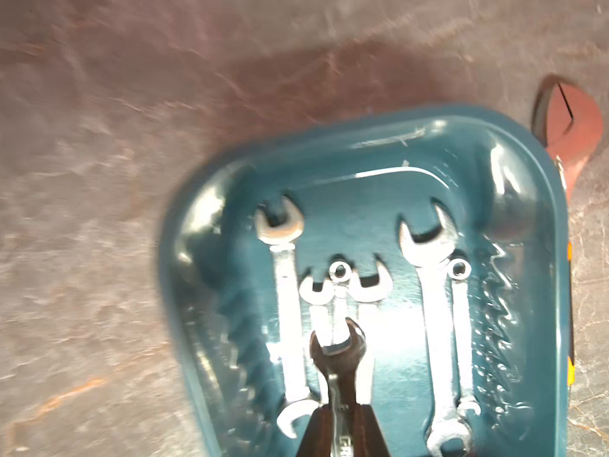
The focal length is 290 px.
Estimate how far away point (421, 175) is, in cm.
17.2
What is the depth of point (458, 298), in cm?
19.0
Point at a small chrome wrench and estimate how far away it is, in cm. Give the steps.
Pixel: (278, 237)
Endpoints: (279, 224), (301, 416)
Size in pixels = √((301 - 279)² + (416 - 224)²) = 193 px
Real size ≈ 12.3 cm
Depth = focal length × real size / size in pixels = 290 × 12.3 / 193 = 18.5 cm
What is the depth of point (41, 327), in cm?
18.5
